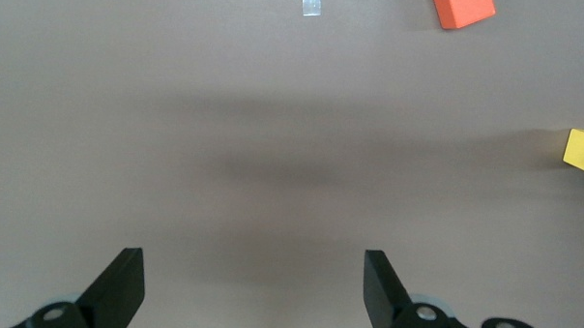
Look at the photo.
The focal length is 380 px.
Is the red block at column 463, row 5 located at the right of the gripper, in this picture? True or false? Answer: true
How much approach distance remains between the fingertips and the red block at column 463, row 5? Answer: ~0.308 metres
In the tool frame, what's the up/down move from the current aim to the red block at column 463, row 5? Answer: up by 0.172 metres
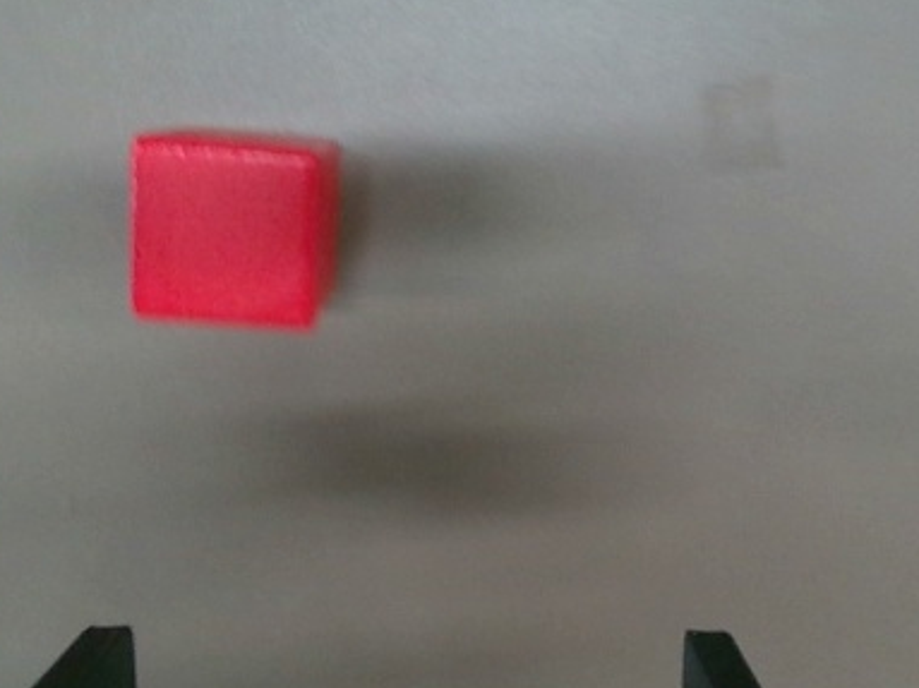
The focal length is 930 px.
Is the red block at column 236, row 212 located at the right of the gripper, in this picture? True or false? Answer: false
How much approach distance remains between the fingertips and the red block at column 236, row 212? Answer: ~0.096 metres
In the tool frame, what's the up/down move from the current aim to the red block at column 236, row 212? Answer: up by 0.078 metres
